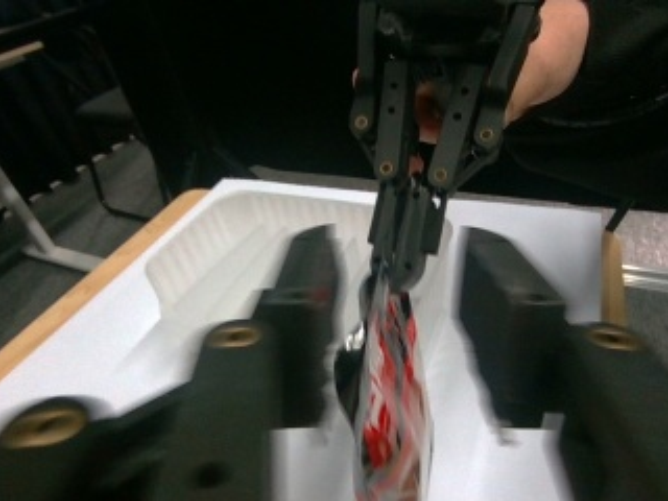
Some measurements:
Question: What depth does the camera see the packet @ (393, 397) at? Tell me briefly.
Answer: That's 14.1cm.

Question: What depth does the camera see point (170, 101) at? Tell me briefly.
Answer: That's 143.5cm.

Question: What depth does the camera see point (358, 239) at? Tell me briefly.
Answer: That's 41.7cm.

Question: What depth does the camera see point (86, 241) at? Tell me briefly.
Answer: That's 187.4cm.

